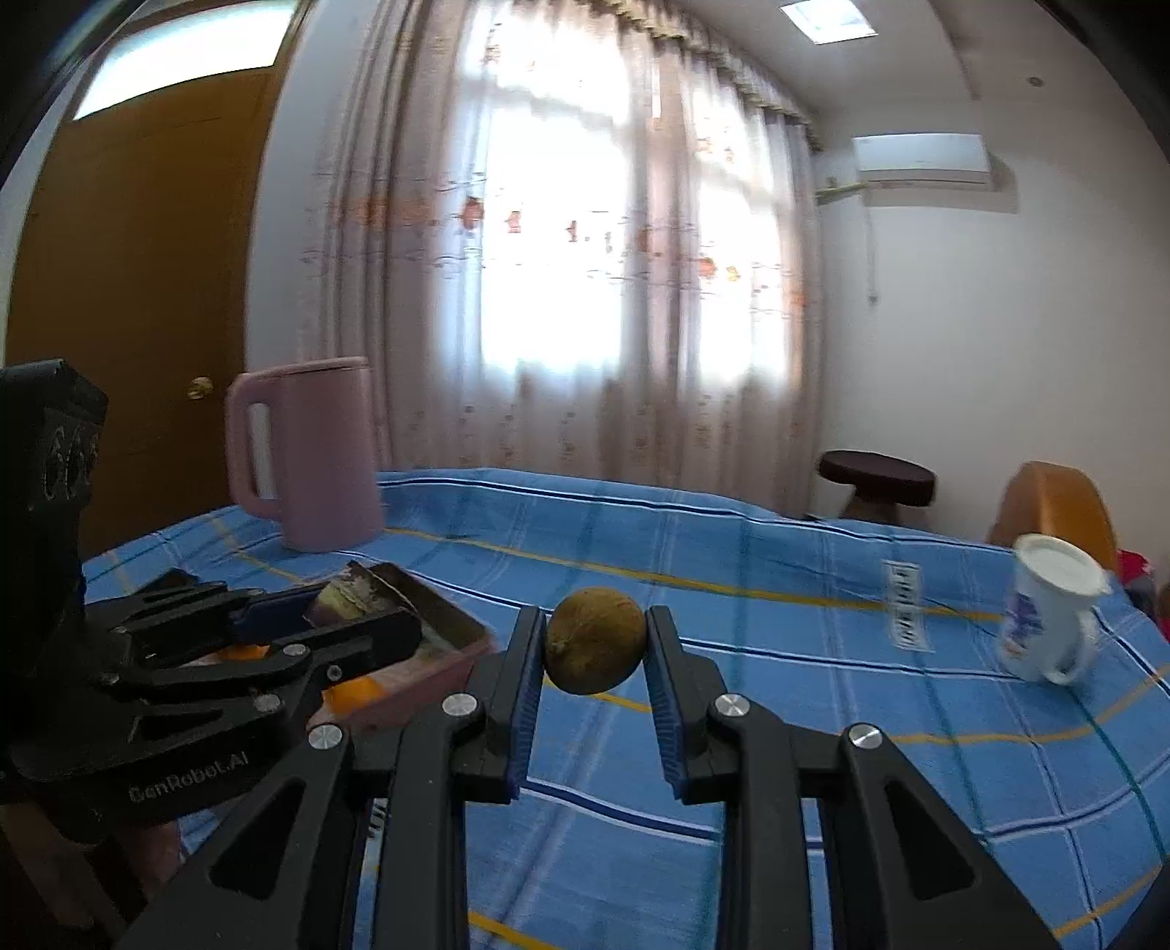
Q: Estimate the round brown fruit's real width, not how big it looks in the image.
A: 24 mm.
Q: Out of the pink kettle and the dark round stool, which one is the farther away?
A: The dark round stool.
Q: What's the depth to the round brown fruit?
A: 102 mm.
